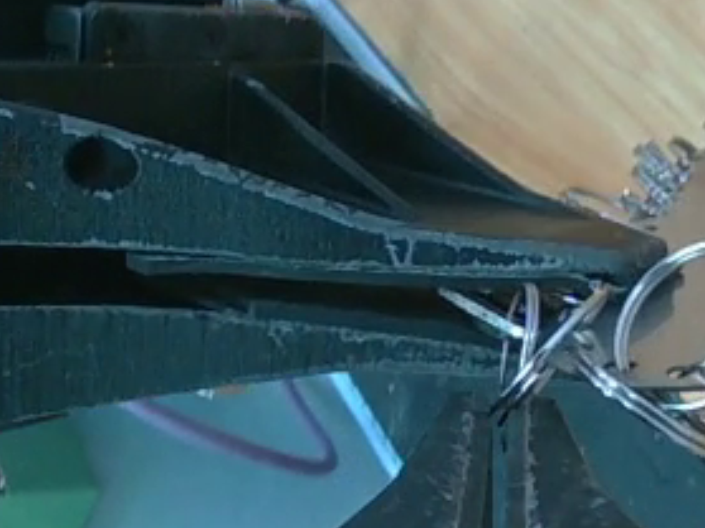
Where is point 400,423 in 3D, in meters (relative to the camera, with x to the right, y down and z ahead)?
(0.023, 0.070, 0.478)

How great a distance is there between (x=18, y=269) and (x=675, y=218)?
0.11 m

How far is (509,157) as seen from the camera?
1.436 feet

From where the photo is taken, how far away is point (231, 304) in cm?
16.2

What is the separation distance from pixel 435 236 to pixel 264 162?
4.5cm

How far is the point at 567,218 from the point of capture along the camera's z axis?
0.547 feet

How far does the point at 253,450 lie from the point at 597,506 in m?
0.49

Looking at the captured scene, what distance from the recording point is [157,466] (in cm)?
65.5

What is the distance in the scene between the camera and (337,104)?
8.00 inches

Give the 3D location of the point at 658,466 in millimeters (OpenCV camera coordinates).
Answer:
(108, 71, 370)

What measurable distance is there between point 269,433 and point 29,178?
16.61 inches

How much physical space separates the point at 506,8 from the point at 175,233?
0.32 metres

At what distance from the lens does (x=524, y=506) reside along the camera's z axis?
0.317ft

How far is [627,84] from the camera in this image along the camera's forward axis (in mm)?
391

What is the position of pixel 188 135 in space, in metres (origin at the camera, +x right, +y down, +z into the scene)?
(-0.027, -0.021, 0.188)

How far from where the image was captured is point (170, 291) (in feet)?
0.54

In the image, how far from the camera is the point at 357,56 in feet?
1.69

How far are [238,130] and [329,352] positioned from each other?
1.98 inches
